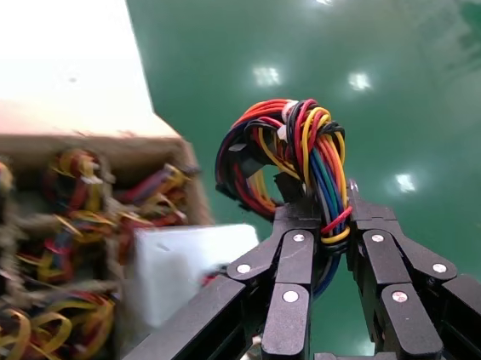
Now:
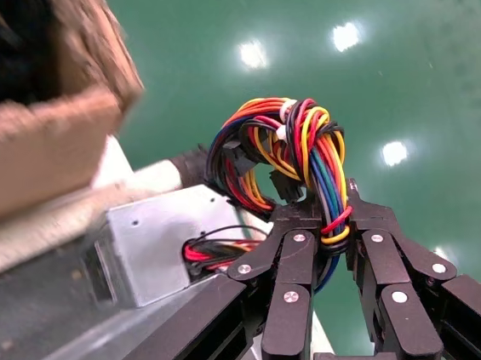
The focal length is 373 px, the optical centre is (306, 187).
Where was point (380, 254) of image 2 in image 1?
on the gripper
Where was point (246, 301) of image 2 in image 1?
on the gripper
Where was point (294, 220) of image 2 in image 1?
on the gripper
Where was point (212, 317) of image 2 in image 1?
on the gripper
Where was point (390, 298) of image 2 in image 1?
on the gripper
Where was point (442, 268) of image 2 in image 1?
on the gripper
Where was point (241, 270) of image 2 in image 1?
on the gripper
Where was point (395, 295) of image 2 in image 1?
on the gripper
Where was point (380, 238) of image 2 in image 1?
on the gripper
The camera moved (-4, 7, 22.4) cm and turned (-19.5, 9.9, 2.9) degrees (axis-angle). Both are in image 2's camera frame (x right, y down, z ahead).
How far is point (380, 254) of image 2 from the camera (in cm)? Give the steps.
Match in image 1: it moves with the camera, so can't triangulate
Depth by eye ≈ 10.8 cm
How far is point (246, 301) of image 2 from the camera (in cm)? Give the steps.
Match in image 1: it moves with the camera, so can't triangulate
Depth by eye ≈ 9.7 cm
